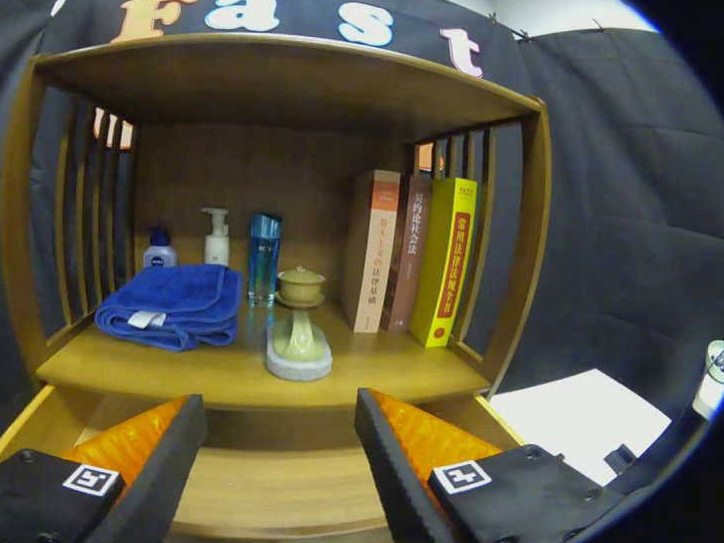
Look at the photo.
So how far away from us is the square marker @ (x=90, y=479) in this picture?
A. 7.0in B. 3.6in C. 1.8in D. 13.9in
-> C
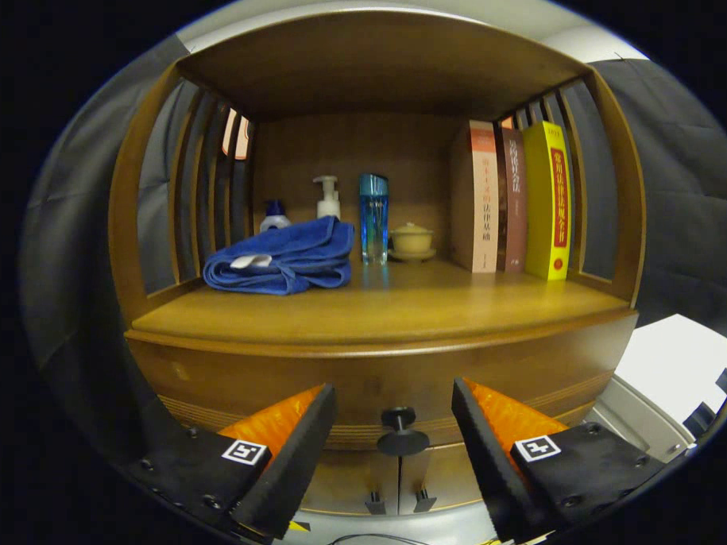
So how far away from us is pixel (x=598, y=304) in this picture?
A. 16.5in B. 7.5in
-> B
